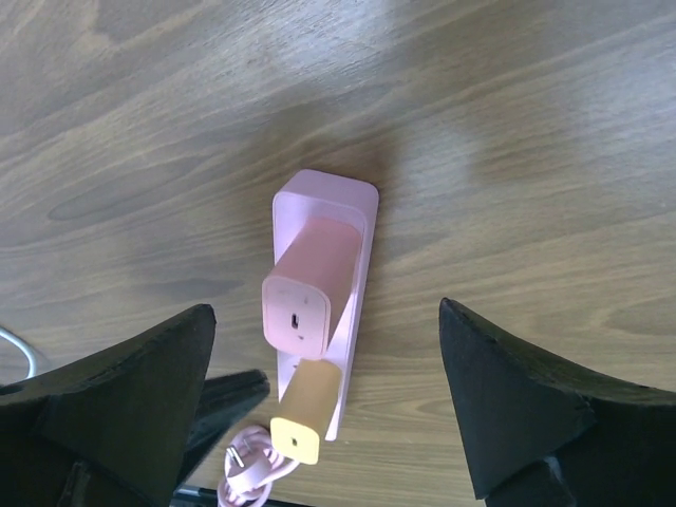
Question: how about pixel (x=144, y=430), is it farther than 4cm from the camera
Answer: Yep.

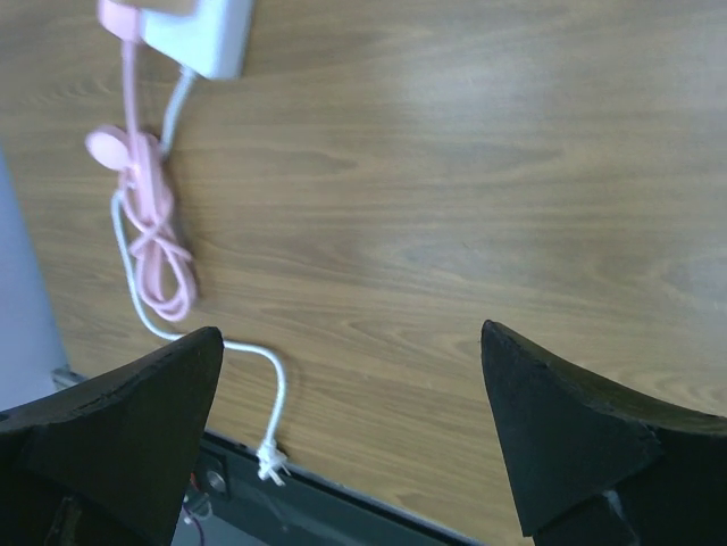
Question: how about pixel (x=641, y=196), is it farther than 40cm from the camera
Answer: Nope.

